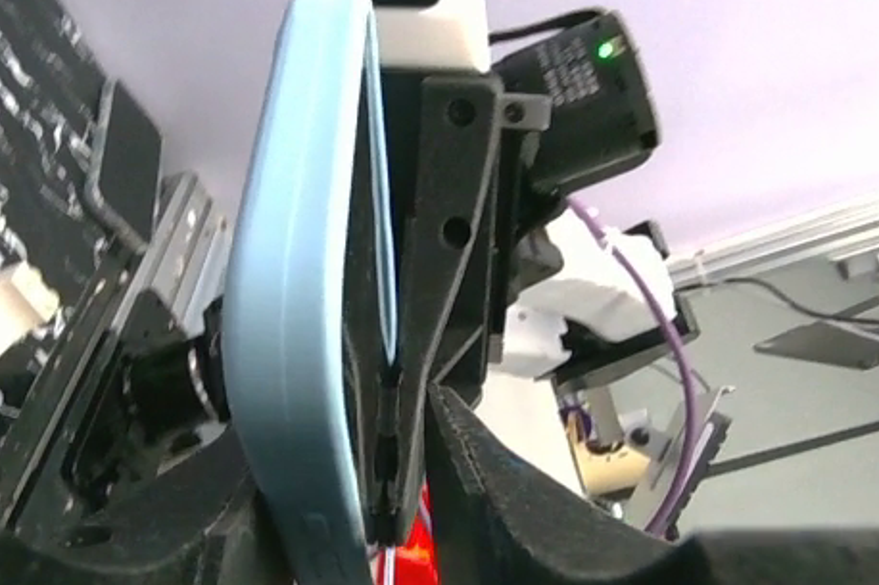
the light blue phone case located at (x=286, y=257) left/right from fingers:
7 millimeters to the left.
